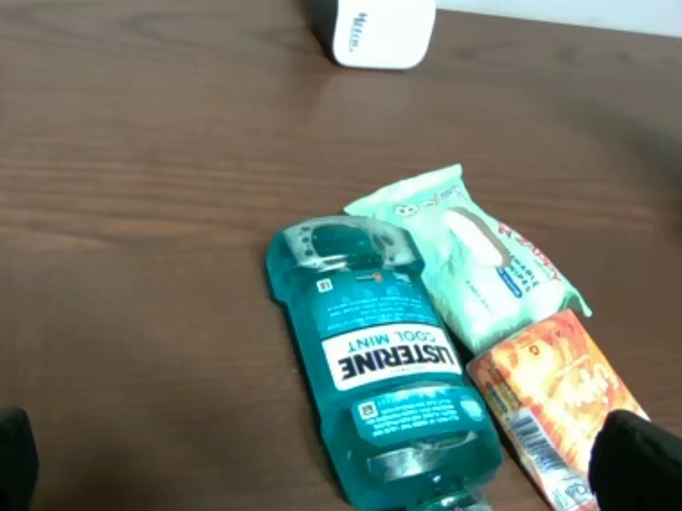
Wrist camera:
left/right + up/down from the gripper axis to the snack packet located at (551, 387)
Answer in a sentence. It's 99mm to the right and 87mm down in the gripper's frame.
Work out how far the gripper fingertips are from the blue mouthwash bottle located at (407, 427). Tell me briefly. 127mm away.
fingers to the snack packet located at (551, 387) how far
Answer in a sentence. Distance is 176mm.
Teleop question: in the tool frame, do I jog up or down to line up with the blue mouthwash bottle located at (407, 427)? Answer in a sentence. The gripper should go down.
